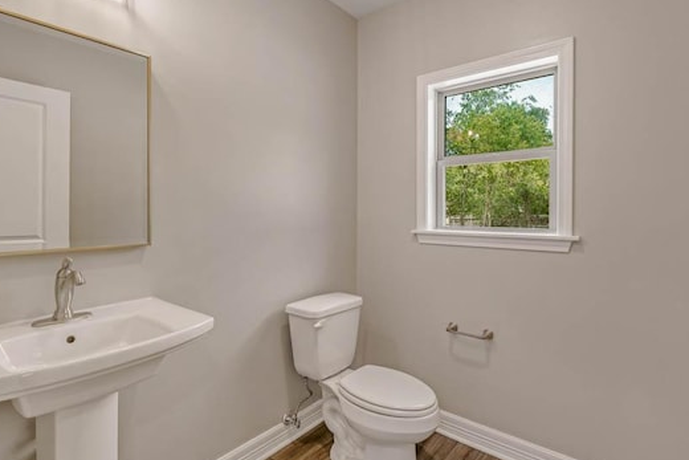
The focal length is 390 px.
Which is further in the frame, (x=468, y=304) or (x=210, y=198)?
(x=468, y=304)

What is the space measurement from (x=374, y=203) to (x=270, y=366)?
3.81 feet

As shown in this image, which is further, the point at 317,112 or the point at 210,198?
the point at 317,112

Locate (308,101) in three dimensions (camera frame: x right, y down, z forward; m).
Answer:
(-0.21, -0.75, 2.22)

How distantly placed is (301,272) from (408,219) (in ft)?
2.38

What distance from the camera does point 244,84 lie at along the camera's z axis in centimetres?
186

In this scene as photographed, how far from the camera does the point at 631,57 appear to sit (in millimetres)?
1638

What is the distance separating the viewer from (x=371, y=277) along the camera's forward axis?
257 cm

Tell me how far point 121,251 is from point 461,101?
6.38 ft

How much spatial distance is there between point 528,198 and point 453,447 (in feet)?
4.58

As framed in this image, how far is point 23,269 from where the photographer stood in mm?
1228

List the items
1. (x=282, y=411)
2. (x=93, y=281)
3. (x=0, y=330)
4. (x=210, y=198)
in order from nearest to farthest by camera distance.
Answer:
(x=0, y=330) → (x=93, y=281) → (x=210, y=198) → (x=282, y=411)

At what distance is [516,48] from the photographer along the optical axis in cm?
193

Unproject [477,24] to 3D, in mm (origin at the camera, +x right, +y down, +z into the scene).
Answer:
(717, -1110, 2043)

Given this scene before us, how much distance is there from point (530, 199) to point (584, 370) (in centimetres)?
85

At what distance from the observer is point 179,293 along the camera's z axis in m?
1.64

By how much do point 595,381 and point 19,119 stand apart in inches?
97.3

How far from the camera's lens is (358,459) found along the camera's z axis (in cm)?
190

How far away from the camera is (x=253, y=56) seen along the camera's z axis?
1.90 metres

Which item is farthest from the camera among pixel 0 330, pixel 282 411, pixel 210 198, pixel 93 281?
pixel 282 411

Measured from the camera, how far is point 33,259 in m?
1.25

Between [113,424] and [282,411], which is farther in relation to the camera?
[282,411]

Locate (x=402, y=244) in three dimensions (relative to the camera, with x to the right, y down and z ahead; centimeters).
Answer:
(36, 9, 241)
